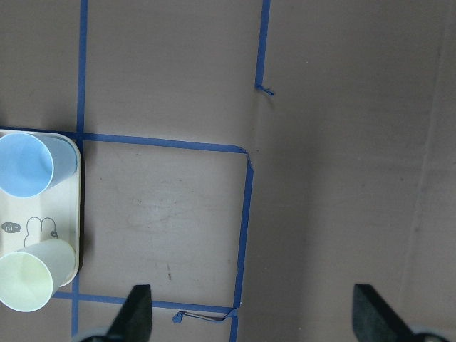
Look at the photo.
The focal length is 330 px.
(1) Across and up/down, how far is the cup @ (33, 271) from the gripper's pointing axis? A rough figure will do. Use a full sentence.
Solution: In the tool frame, pointing the fingers straight at the cup @ (33, 271) calls for a shift of 29 cm left and 12 cm down.
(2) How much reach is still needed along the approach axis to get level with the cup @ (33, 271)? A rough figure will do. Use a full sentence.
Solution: For the fingertips to be even with the cup @ (33, 271), the arm must advance 29 cm.
